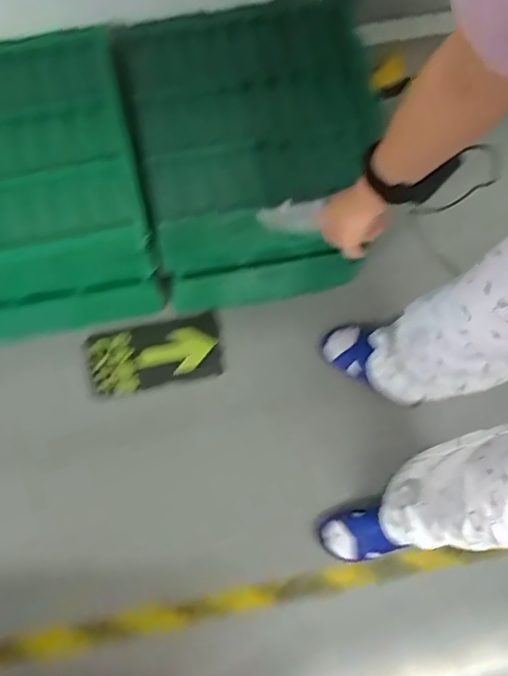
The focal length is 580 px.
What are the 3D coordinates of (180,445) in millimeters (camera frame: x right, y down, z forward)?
(-143, 210, 1102)

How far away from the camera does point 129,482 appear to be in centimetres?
107.7

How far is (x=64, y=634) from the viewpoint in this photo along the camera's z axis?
3.199 ft

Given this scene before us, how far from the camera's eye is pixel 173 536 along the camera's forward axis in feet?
3.487

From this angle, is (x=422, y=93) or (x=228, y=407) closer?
(x=422, y=93)

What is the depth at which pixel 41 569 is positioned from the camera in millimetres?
1002

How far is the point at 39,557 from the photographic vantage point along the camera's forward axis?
39.65 inches

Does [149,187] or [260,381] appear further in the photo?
[260,381]

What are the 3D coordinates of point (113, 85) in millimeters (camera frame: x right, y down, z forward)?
(-222, -394, 912)

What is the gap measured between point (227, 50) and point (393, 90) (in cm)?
51.3

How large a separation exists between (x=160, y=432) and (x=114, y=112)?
0.569 metres

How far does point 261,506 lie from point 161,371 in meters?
0.324

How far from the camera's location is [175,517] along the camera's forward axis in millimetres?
1074

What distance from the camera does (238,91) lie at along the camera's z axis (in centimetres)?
94.6

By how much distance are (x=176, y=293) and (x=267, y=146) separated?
0.978ft

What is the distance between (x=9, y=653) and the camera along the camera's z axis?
0.951 metres

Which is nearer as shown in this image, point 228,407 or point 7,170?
point 7,170

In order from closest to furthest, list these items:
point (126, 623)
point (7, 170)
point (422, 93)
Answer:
point (422, 93), point (7, 170), point (126, 623)

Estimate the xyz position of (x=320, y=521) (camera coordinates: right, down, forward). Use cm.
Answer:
(12.2, 34.0, 105.1)

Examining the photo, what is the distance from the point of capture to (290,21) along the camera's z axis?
37.28 inches

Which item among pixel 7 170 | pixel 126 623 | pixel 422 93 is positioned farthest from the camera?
pixel 126 623

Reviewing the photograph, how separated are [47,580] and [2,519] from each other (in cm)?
13.6

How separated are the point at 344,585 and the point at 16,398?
697 mm
